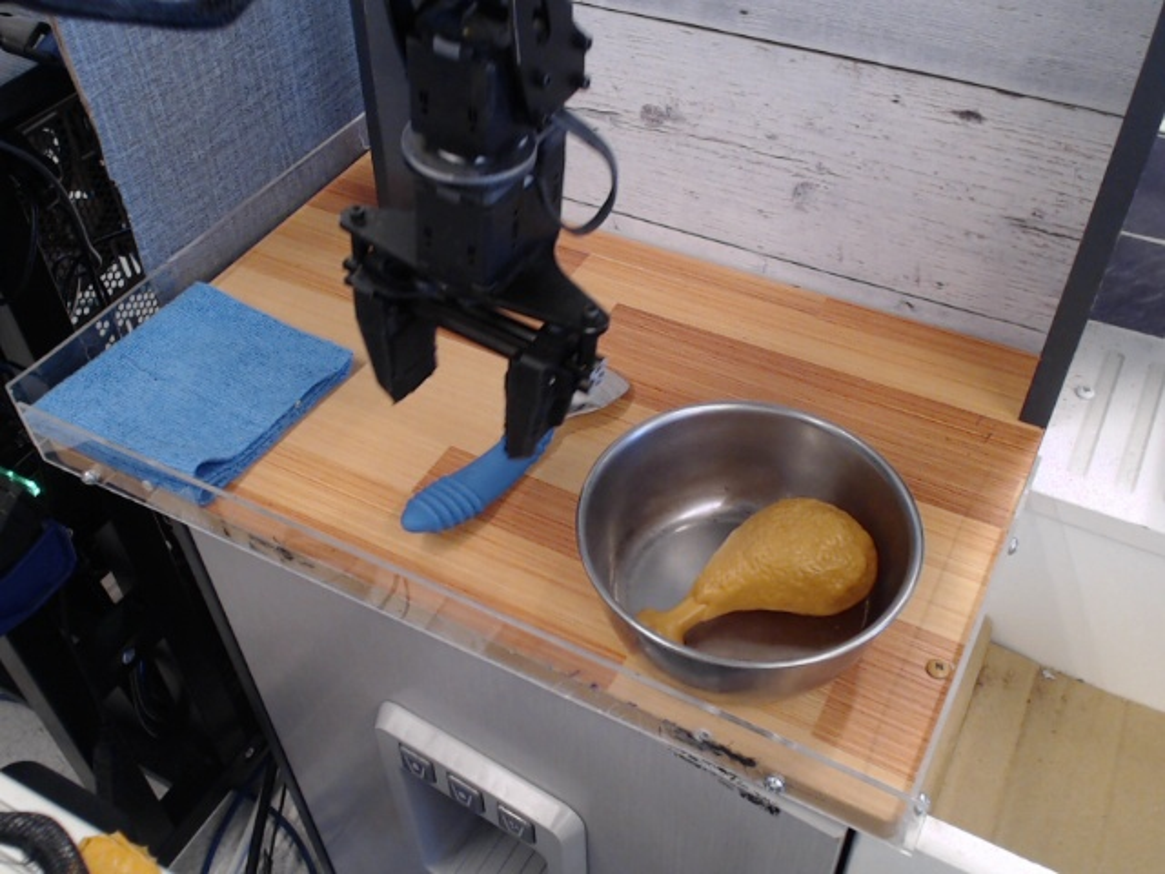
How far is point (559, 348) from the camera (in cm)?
35.3
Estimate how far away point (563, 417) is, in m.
0.393
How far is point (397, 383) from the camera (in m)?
0.404
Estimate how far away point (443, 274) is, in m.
0.354
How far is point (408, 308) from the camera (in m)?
0.382
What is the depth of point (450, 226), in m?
0.340
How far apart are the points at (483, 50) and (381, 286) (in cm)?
10.4
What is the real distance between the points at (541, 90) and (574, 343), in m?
0.083
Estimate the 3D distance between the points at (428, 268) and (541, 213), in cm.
4.1
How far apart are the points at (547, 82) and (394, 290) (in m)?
0.097
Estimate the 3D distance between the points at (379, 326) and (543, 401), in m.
0.066
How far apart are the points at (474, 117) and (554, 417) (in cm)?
11.9
